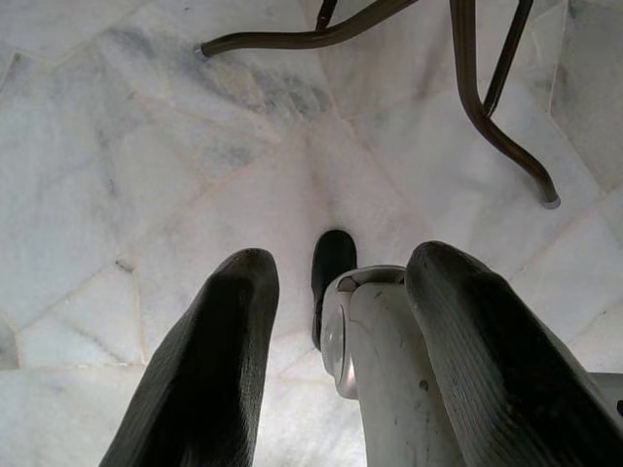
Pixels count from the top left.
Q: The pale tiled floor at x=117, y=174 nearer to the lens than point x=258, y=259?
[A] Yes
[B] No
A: B
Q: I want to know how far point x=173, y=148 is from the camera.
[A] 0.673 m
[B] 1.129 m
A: A
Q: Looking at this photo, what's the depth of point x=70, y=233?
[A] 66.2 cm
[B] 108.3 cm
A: A
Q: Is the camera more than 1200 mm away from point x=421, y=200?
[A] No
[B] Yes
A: A
